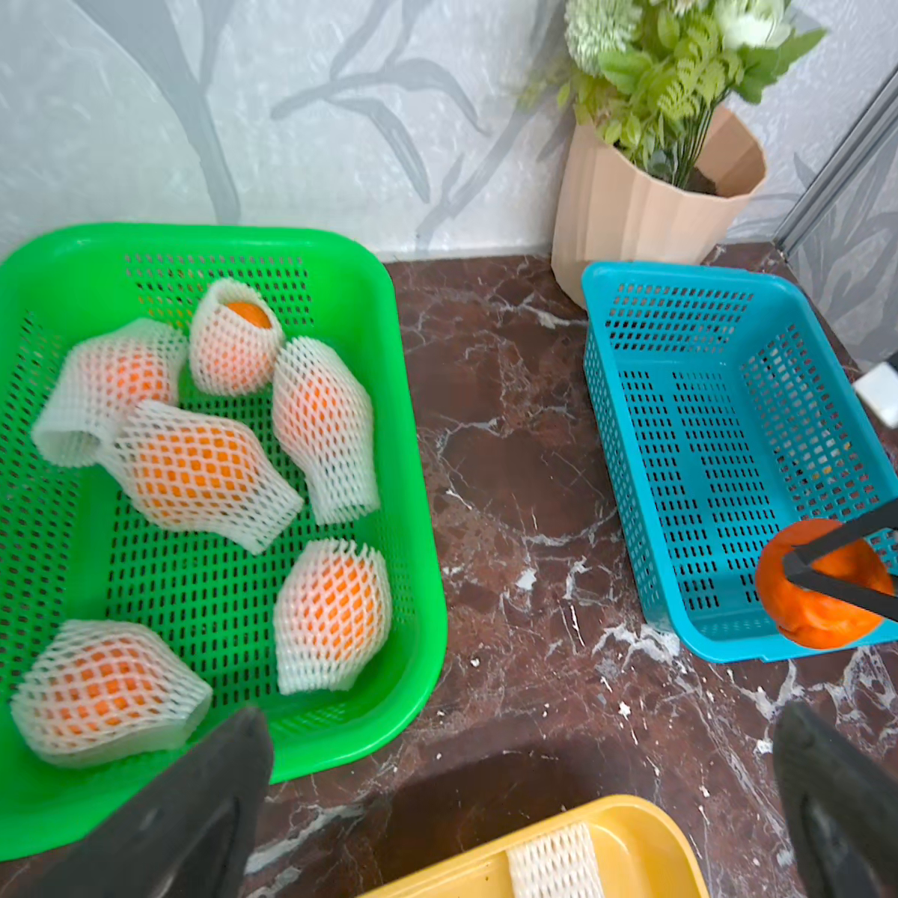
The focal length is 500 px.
The gripper-frame vertical offset from the gripper line to the green basket at (151, 242) comes out to 45 mm up.
The left-right offset of the green basket at (151, 242) with respect to the end effector is 281 mm to the left.
